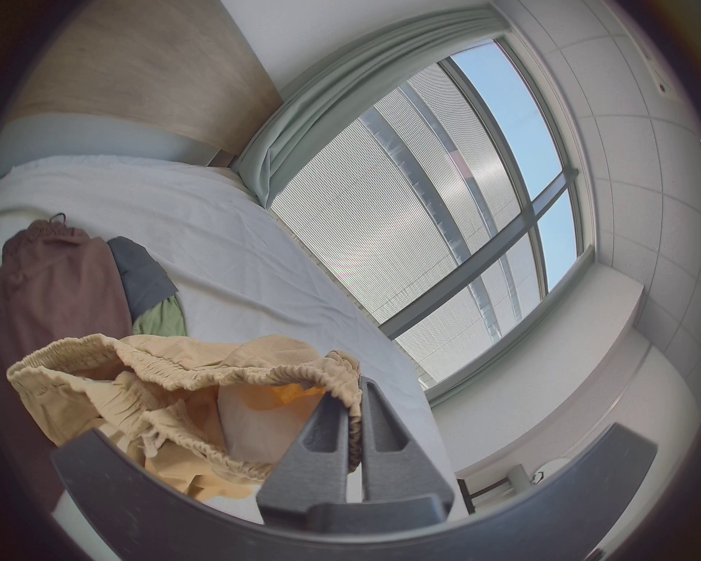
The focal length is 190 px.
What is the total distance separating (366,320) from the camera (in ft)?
4.048

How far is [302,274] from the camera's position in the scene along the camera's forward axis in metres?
0.874

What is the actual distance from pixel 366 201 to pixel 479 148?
3.135 feet

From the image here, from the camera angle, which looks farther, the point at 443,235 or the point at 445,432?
the point at 445,432

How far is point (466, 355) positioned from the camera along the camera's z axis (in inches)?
65.47

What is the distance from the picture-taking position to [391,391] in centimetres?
80.9

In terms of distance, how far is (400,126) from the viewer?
3.037ft

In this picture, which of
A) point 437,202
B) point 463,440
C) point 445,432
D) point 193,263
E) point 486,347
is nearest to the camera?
point 193,263

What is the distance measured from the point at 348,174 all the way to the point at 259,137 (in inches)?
21.03

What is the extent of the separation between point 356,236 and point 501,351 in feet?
5.882

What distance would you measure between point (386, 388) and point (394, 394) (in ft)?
0.262

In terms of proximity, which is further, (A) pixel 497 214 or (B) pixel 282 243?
(A) pixel 497 214

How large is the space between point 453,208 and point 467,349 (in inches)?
53.18

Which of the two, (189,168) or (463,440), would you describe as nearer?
(189,168)

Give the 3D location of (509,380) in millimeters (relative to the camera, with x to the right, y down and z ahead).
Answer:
(1545, 960, 1354)

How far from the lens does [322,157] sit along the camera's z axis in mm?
958

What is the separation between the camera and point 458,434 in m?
1.317

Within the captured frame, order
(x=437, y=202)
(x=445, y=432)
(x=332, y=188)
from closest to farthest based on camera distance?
1. (x=332, y=188)
2. (x=437, y=202)
3. (x=445, y=432)

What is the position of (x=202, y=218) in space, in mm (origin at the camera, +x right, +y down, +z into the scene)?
(-448, -190, 469)

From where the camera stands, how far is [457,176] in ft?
3.576

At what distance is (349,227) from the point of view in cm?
116.6

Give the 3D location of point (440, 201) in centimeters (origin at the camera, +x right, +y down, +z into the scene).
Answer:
(61.6, -54.2, 115.8)

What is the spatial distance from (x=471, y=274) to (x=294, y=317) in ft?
4.341
